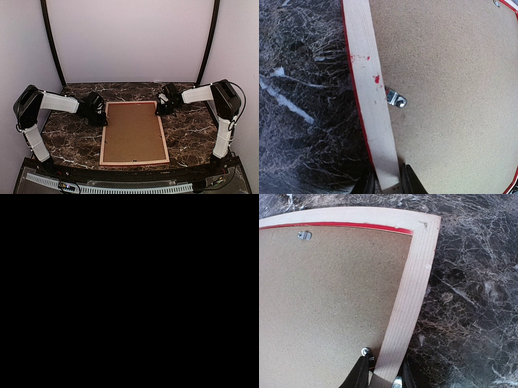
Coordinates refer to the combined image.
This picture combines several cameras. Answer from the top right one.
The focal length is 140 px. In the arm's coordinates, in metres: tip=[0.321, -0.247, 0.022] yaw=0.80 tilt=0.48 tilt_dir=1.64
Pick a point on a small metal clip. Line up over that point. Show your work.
Small metal clip: pixel (395, 99)
Spot straight below the gripper: (388, 170)
Gap right in the picture ≈ 0.006 m
Gap up in the picture ≈ 0.053 m
Picture right, in the arm's axes = (cos(yaw), sin(yaw)) = (cos(0.80), sin(0.80)) = (0.697, 0.717)
Picture up, in the arm's axes = (-sin(yaw), cos(yaw)) = (-0.717, 0.697)
Move = gap right × picture right + gap up × picture up = 0.006 × (0.697, 0.717) + 0.053 × (-0.717, 0.697) = (-0.034, 0.041) m
New position = tip + move = (0.321, -0.247) + (-0.034, 0.041) = (0.287, -0.206) m
Distance to move = √((-0.034)² + 0.041²) = 0.053 m
Lined up before moving (within 0.02 m)? 0.053 ≥ 0.02, so no
